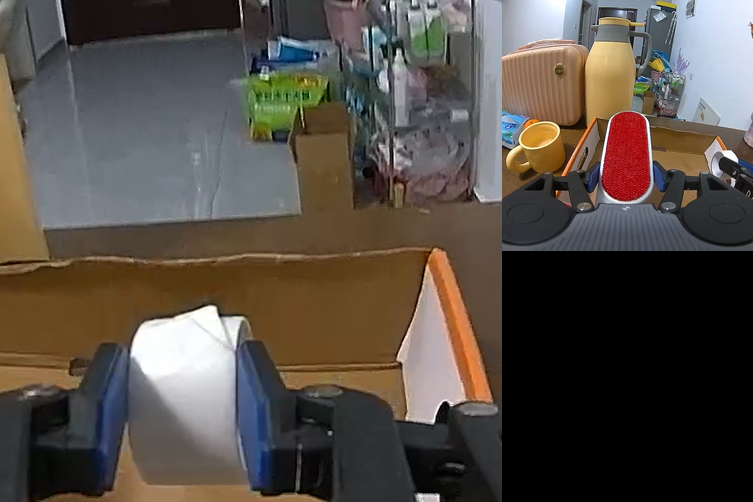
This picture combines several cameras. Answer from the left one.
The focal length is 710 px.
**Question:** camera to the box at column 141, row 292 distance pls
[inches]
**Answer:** 14.2 inches

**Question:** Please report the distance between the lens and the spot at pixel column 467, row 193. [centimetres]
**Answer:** 208.4 centimetres

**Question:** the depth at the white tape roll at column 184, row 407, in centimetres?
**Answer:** 14.1 centimetres

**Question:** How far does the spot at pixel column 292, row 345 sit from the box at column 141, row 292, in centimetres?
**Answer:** 8.2 centimetres

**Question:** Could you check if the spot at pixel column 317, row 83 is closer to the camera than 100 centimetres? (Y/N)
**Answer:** N

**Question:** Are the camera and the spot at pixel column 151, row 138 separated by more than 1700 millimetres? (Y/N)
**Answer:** Y

